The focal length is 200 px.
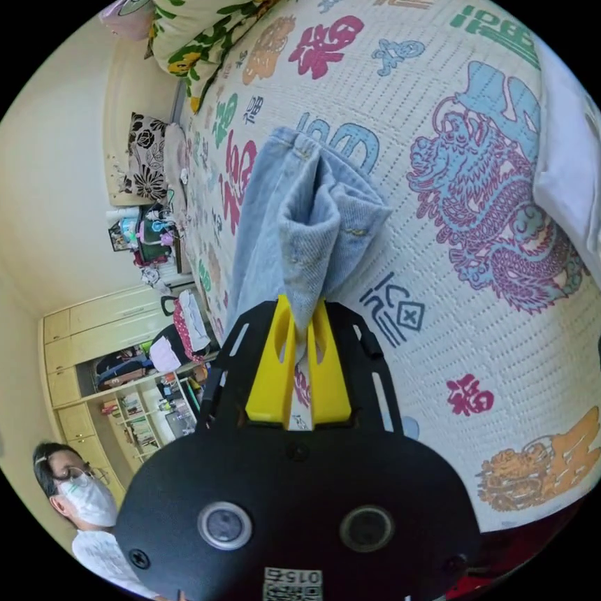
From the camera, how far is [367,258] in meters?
0.19

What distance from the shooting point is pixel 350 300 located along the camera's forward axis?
8.58 inches

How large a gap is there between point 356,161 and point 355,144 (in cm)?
1.9

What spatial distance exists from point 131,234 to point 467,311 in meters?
2.14

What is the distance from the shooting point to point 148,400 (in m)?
2.11

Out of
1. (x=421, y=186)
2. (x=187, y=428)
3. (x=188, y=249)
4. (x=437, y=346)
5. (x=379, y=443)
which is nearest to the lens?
(x=379, y=443)

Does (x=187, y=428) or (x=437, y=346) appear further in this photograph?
(x=187, y=428)

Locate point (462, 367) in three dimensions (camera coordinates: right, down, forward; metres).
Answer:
(0.142, 0.059, 0.132)

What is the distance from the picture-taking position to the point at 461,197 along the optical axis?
10.3cm

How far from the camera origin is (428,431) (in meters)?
0.17

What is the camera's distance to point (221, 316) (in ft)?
2.50

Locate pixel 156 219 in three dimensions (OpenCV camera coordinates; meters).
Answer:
(-1.268, -0.706, 1.363)

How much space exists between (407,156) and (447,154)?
0.114 feet

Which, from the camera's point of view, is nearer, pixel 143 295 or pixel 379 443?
pixel 379 443

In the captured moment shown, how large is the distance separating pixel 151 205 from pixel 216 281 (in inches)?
60.29

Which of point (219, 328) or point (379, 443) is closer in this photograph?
point (379, 443)

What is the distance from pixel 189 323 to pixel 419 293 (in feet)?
5.53

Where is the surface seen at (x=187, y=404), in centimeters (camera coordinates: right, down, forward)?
(-138.4, 127.5, 198.3)

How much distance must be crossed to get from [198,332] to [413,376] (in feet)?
5.09

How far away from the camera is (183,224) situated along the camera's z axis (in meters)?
1.05

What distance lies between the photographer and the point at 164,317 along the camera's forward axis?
229.3cm

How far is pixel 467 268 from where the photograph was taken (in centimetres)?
11.5

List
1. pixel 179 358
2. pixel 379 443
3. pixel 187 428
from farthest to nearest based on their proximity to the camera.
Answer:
pixel 187 428 → pixel 179 358 → pixel 379 443
